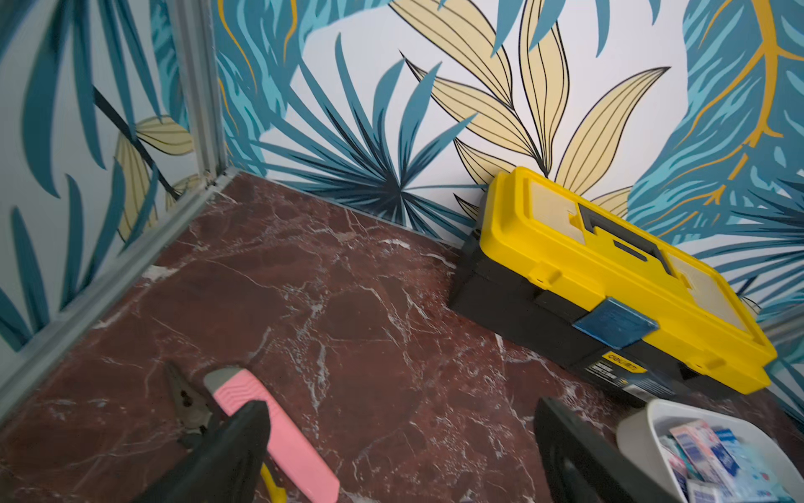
1. For a straight-on approach to the white storage box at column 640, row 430, what lateral and vertical repositioning does the gripper need first?
Roughly 12 inches right and 10 inches down.
2. Give the horizontal offset in the image from the fingertips to the yellow-lidded black toolbox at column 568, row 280.
Best guess: 7 inches right.
3. Quick check: fingertips to the white storage box, along the approach axis, how far?
6 inches or so.
4. Suppose you drive the end effector forward by 11 inches. Would you still come up short of the yellow-lidded black toolbox? Answer yes or no.
No.
